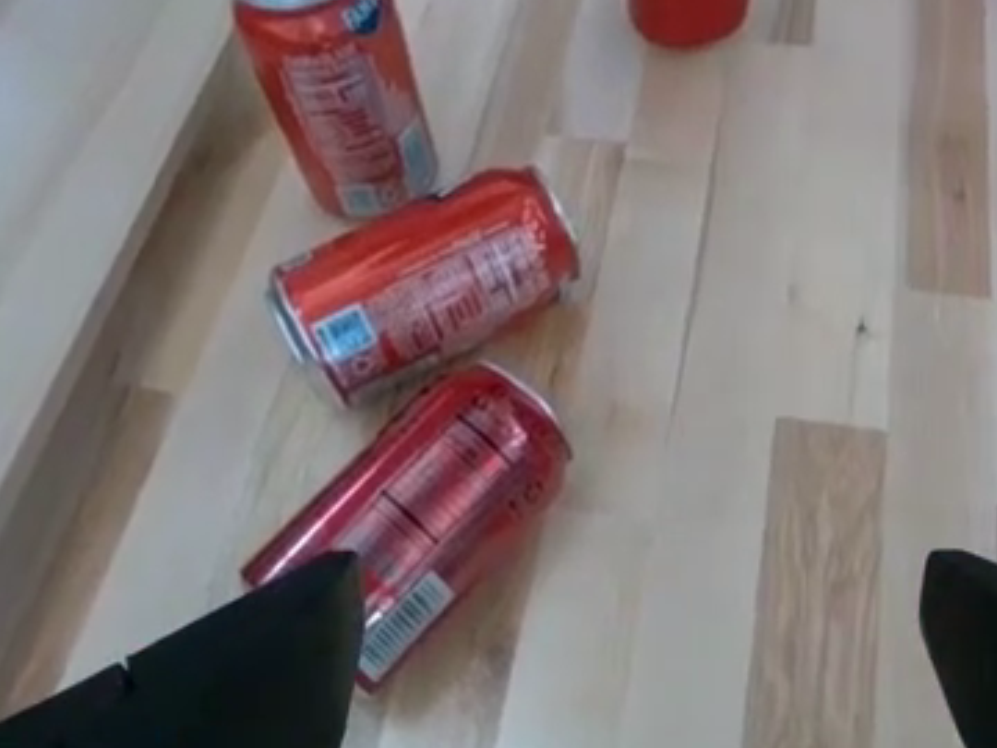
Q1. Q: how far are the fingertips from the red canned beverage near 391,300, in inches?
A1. About 10.0 in from the red canned beverage near 391,300.

